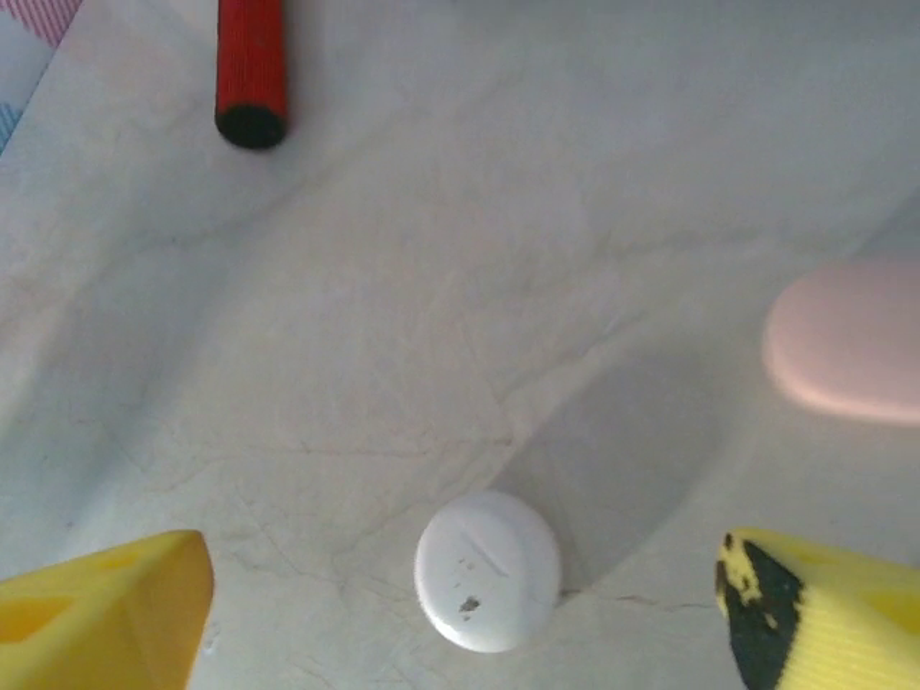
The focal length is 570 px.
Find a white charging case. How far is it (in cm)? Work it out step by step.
Position in the image: (489, 571)
Edges: (488, 490), (488, 653)
Apparent span = 653 − 490 = 163 px
Actual span ≈ 5.0 cm
Depth = focal length × actual span / apparent span = 570 × 5.0 / 163 = 17.5 cm
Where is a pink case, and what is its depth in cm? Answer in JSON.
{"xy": [848, 342], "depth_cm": 14.7}
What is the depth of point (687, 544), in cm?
17.1
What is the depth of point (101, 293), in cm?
38.6
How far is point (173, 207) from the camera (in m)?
0.378
